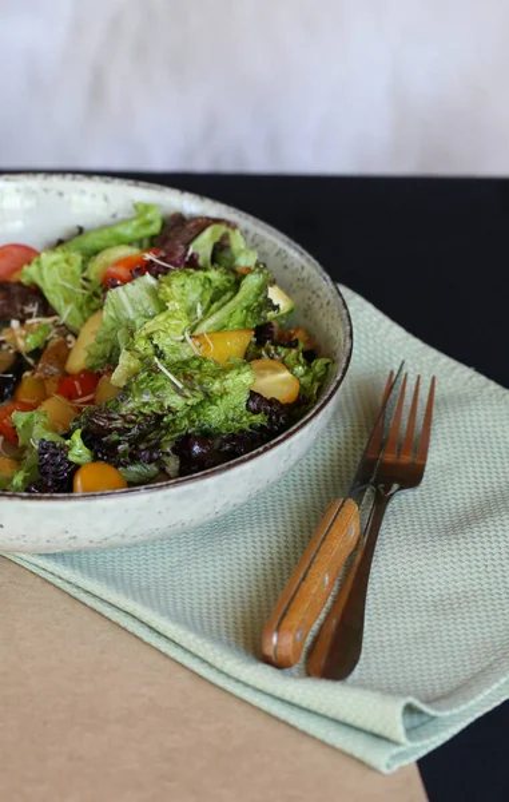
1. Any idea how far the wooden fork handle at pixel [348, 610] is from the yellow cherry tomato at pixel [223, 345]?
about 19.1 centimetres
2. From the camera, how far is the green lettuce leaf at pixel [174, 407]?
about 87.0 centimetres
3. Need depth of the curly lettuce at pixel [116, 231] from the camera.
about 106.9 centimetres
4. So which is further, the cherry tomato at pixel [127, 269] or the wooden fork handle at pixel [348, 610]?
the cherry tomato
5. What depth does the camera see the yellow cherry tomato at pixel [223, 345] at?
about 93.5 centimetres
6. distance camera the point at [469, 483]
about 92.8 centimetres
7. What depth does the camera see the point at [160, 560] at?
about 86.7 centimetres
